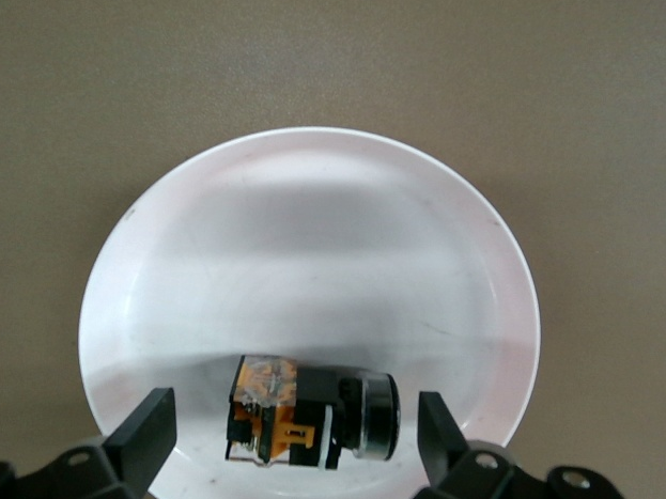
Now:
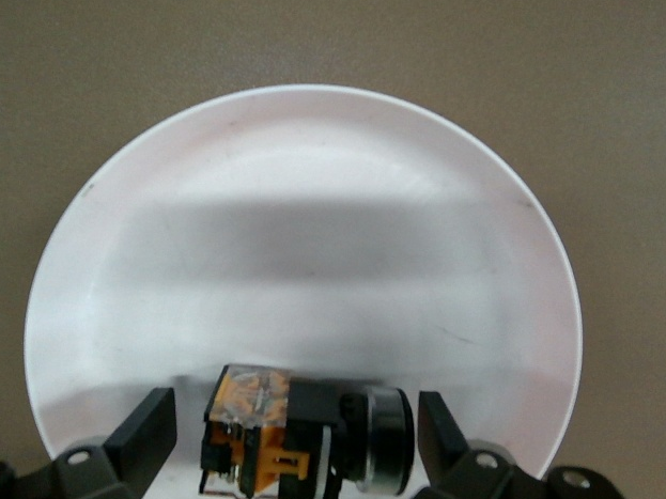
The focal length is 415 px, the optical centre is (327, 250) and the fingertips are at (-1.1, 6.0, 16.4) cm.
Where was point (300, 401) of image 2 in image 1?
[306, 385]
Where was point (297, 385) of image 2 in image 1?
[303, 371]
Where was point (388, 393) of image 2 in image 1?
[379, 378]
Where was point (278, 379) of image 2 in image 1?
[287, 367]
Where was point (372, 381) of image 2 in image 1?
[365, 368]
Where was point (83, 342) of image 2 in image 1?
[124, 337]
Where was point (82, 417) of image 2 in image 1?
[122, 395]
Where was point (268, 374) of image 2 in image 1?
[279, 362]
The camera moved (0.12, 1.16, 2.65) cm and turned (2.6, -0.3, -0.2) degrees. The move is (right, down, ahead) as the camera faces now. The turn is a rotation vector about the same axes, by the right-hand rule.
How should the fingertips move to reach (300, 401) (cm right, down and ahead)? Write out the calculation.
Same point in image 1: (306, 385)
Lens distortion: small
Corrected for the turn = (306, 385) rotated by (-2.6, 0.3, 0.2) degrees = (307, 406)
Disparity in x = 307 - 300 = 7 px, too small to triangulate
Estimated depth ≈ 13.8 cm
Right of the camera = (x - centre x) × depth / focal length = (300 - 327) × 13.8 / 415 = -0.9 cm
Down from the camera = (y - centre y) × depth / focal length = (401 - 250) × 13.8 / 415 = 5.0 cm
From the fingertips = (right, down, depth) - fingertips = (-0.9, 5.0, 13.8) - (-1.1, 6.0, 16.4) = (0.2, -1.0, -2.6) cm
Between the fingers? maybe
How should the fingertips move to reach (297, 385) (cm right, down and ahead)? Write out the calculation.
Same point in image 1: (303, 371)
Lens distortion: small
Corrected for the turn = (303, 371) rotated by (-2.6, 0.3, 0.2) degrees = (304, 392)
Disparity in x = 304 - 297 = 7 px, too small to triangulate
Estimated depth ≈ 14.7 cm
Right of the camera = (x - centre x) × depth / focal length = (297 - 327) × 14.7 / 415 = -1.1 cm
Down from the camera = (y - centre y) × depth / focal length = (385 - 250) × 14.7 / 415 = 4.8 cm
From the fingertips = (right, down, depth) - fingertips = (-1.1, 4.8, 14.7) - (-1.1, 6.0, 16.4) = (0.0, -1.2, -1.7) cm
Between the fingers? maybe
